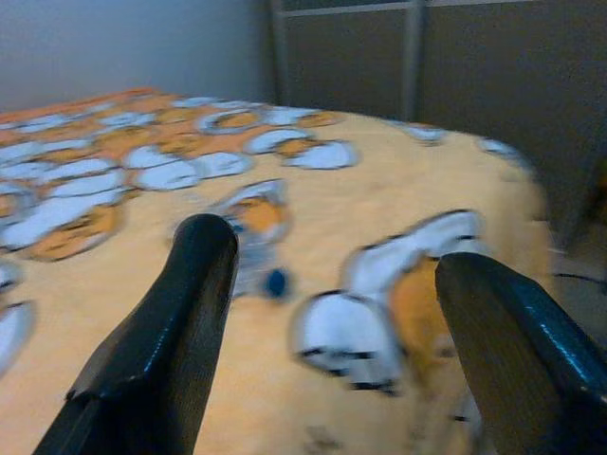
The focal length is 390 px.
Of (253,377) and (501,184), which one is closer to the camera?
(253,377)

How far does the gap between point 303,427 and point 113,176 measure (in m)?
0.561

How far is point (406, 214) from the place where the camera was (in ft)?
1.641

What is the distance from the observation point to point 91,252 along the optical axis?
1.533 ft

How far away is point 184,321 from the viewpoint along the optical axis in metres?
0.067

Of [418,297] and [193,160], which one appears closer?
[418,297]

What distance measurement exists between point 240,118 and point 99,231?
48.7cm

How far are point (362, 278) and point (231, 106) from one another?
0.752 m

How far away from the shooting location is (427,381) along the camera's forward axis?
39.8cm

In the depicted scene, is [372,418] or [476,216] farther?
[476,216]

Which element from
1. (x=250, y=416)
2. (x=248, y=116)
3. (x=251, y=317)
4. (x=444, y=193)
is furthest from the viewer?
(x=248, y=116)

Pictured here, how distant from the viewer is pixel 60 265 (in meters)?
0.448

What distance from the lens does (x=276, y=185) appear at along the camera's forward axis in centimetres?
57.9

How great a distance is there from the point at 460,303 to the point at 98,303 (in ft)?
1.255

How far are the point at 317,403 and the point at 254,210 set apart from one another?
0.275m

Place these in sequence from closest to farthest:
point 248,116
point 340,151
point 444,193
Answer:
1. point 444,193
2. point 340,151
3. point 248,116

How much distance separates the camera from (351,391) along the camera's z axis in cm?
33.0

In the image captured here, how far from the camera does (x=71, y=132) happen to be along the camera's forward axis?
0.933m

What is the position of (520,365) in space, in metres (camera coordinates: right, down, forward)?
(0.038, 0.024, 0.069)

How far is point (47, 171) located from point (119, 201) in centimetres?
25.4

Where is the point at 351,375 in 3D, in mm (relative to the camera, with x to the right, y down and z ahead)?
(38, 128, 336)

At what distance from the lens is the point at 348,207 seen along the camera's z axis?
513mm

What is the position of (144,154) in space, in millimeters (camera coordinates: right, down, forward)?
(-317, -144, 754)
